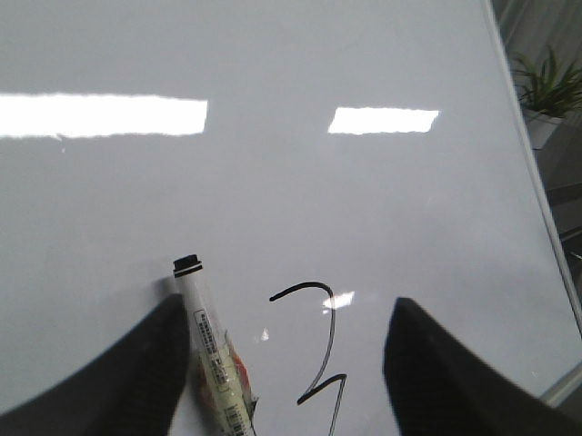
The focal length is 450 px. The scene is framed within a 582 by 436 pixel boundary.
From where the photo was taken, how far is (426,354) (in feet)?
0.302

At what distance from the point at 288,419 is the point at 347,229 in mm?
138

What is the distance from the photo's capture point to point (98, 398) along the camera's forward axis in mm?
68

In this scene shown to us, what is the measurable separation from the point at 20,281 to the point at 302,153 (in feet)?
0.640

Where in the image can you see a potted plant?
(546,91)

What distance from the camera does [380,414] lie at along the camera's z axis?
32.3 cm

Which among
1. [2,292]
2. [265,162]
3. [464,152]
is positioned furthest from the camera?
[464,152]

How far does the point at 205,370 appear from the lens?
9.27 inches

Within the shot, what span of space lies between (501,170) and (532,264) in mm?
112

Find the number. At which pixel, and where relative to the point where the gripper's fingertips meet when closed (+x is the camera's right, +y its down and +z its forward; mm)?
(329,345), offset (27, 67, 192)

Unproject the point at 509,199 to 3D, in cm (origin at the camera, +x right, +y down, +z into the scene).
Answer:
(24.9, -0.1, 51.5)

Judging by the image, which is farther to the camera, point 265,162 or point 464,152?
point 464,152

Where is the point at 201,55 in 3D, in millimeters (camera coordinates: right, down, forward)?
(-59, -95, 295)

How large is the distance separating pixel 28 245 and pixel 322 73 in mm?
246

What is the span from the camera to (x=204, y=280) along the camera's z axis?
0.244 m

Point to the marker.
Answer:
[211,345]

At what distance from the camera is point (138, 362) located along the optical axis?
7.9 cm

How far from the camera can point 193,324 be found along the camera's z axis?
23.5 cm

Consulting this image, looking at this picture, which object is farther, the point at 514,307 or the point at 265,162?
the point at 514,307

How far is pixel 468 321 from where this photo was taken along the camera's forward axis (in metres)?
0.414
